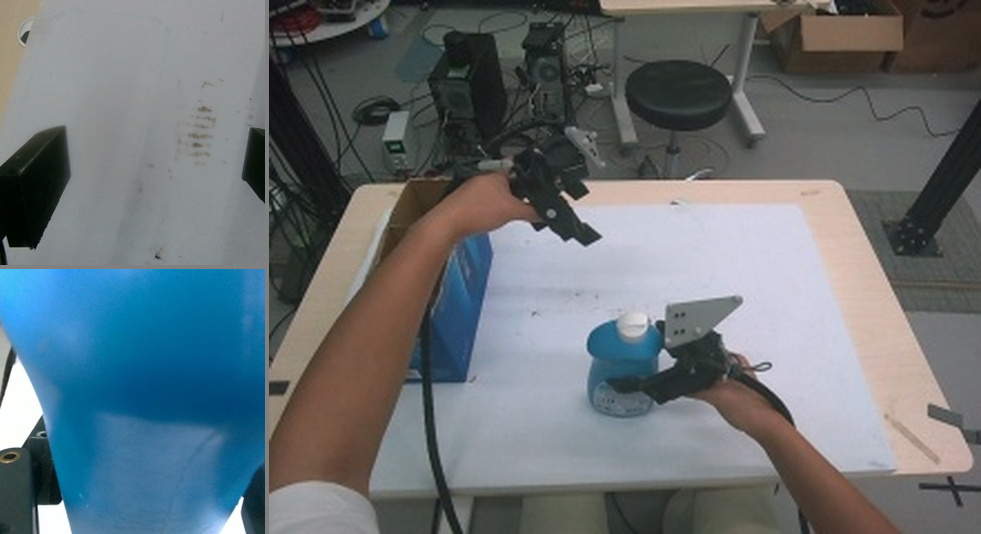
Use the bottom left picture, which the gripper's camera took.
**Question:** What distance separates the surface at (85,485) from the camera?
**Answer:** Maybe 2.5 inches.

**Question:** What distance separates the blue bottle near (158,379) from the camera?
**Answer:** Maybe 1.5 inches.

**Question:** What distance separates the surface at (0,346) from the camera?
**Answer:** Maybe 60.5 inches.

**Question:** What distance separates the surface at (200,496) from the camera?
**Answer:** Maybe 2.5 inches.

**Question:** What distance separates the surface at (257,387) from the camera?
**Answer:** Maybe 1.5 inches.

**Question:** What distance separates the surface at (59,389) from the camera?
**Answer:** Maybe 1.7 inches.

